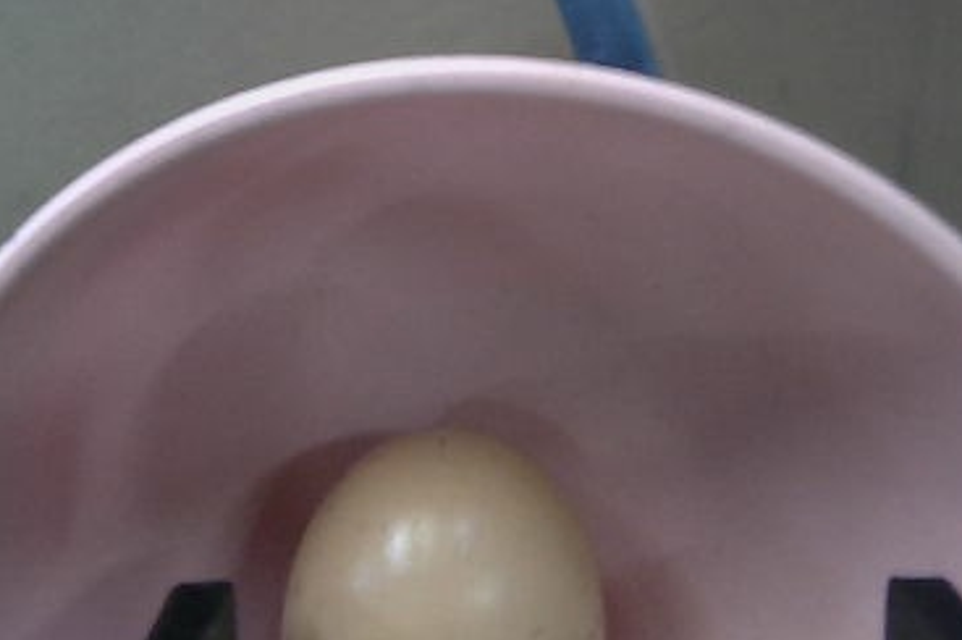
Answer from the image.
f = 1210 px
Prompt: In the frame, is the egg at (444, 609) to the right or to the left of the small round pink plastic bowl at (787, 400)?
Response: Left.

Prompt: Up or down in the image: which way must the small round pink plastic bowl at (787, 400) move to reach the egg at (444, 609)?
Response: Down.

